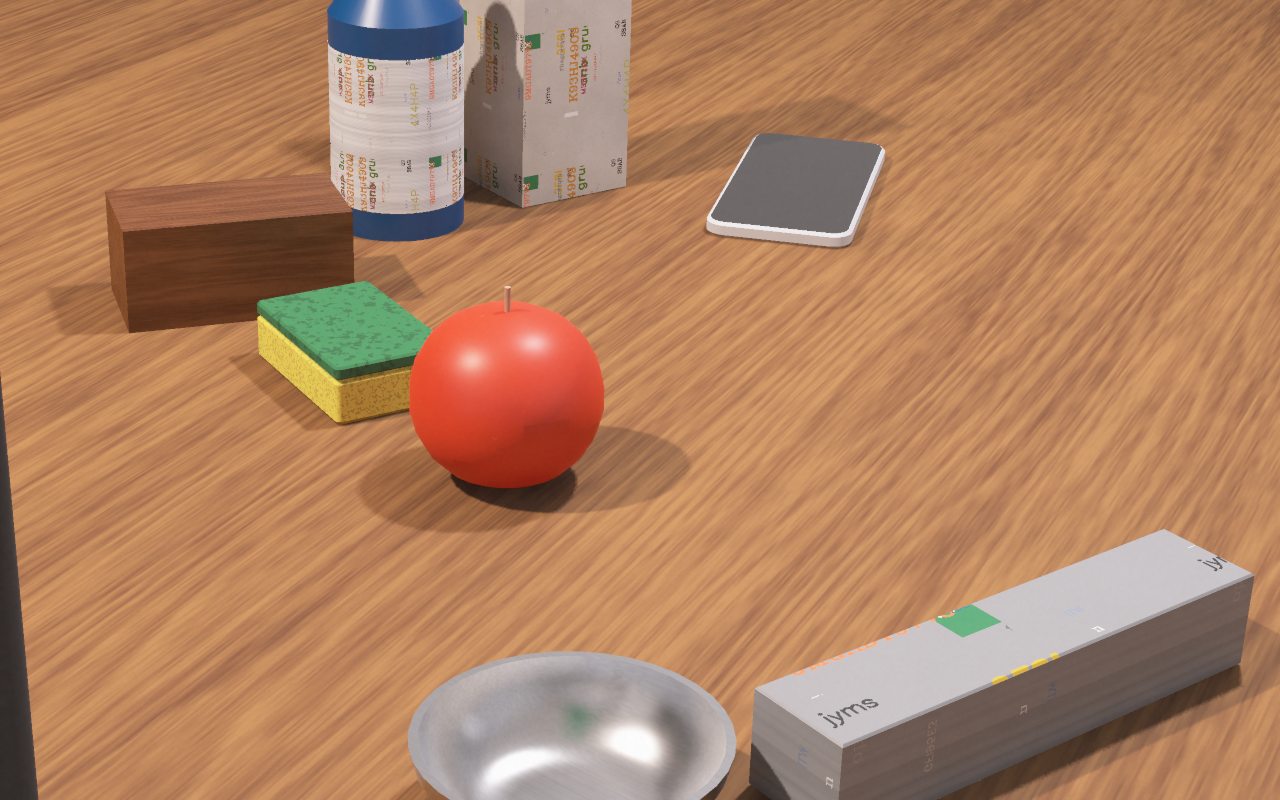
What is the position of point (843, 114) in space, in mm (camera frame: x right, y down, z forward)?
(122, -172, 1403)

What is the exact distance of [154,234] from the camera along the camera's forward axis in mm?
1050

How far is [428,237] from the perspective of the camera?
1.188 meters

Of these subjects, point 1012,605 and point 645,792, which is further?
point 1012,605

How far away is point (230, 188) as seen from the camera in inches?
43.37

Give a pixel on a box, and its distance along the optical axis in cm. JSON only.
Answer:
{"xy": [1001, 676], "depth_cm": 74.3}

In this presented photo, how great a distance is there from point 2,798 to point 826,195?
79.9 cm

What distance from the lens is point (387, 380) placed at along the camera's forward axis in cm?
98.6

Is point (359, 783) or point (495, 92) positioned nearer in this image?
point (359, 783)

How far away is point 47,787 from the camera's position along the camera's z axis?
2.410 feet

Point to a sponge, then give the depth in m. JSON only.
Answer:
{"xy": [343, 348], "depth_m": 0.990}

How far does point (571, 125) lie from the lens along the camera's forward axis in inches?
48.53

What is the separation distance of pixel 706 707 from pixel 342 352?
0.313 meters

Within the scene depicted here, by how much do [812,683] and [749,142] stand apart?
658 millimetres

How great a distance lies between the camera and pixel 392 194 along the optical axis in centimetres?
117.3

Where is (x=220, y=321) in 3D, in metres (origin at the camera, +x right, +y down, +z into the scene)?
(-0.194, -0.036, 1.078)

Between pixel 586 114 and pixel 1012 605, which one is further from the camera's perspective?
pixel 586 114

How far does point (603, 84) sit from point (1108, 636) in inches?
21.83

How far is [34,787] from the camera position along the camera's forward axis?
1.690 feet
